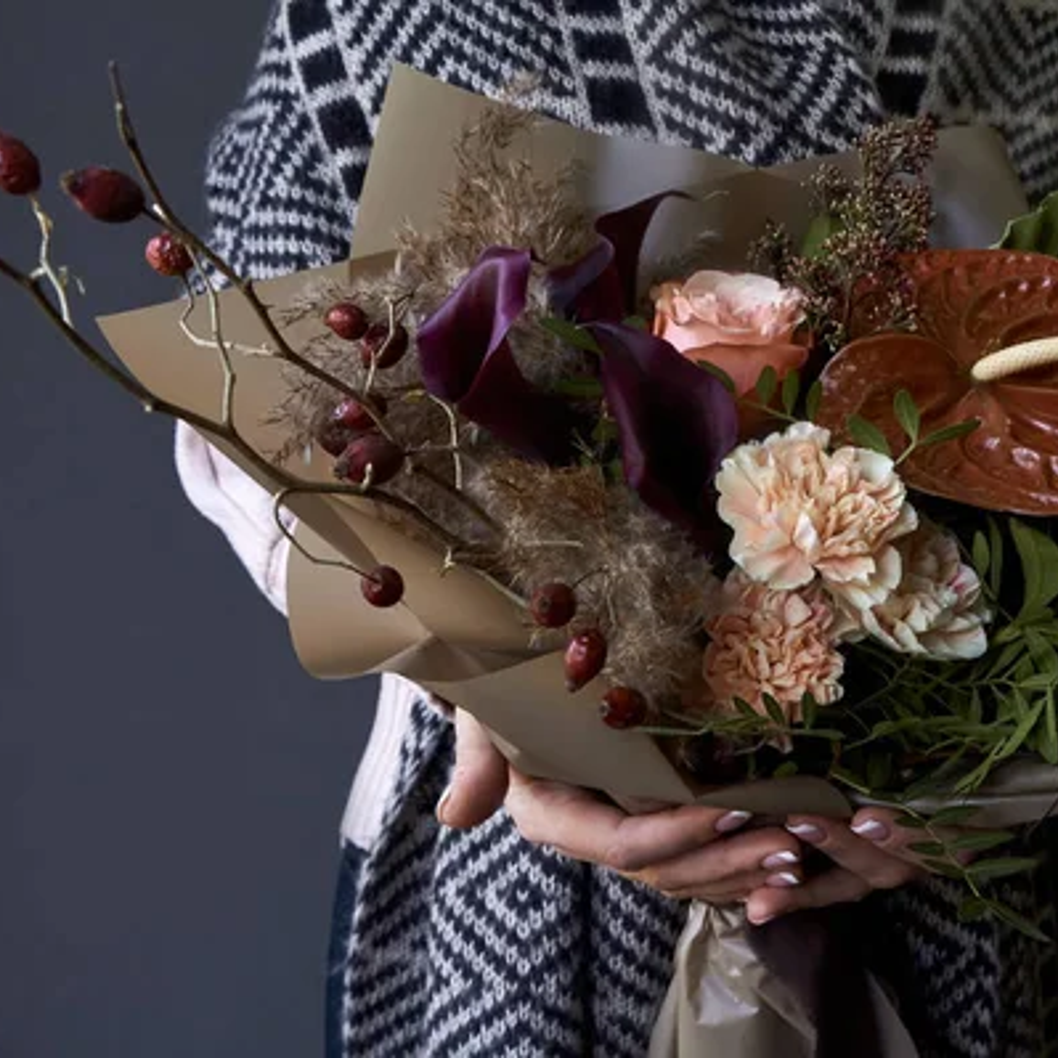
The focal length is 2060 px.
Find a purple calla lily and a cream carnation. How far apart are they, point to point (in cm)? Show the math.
Purple calla lily: at (666, 425), depth ≈ 72.5 cm
Cream carnation: at (815, 515), depth ≈ 69.7 cm
Gap across the image ≈ 6.0 cm
Depth gap = 72.5 − 69.7 = 2.8 cm
Straight-line distance = √(gap across the image² + depth gap²) = √(6.0² + 2.8²) = 6.6 cm
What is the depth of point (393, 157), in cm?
81.4
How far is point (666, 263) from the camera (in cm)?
80.7
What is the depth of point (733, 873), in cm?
84.9
